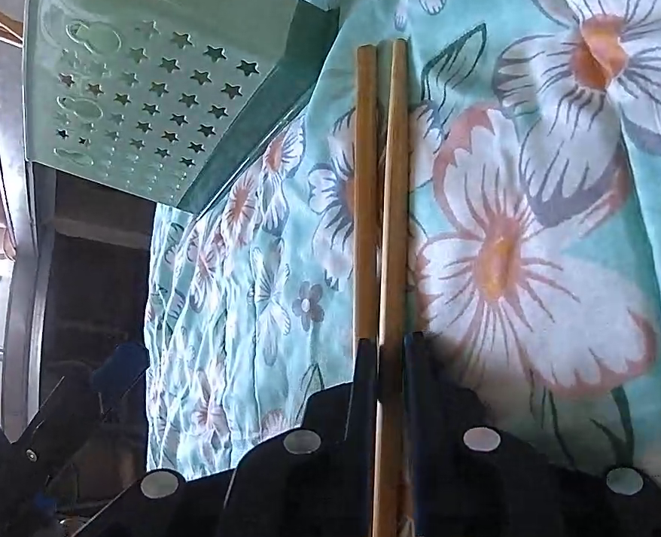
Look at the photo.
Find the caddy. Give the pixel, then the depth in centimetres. [142, 73], 19 centimeters
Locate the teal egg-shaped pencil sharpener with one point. I don't see the teal egg-shaped pencil sharpener anywhere in the frame.
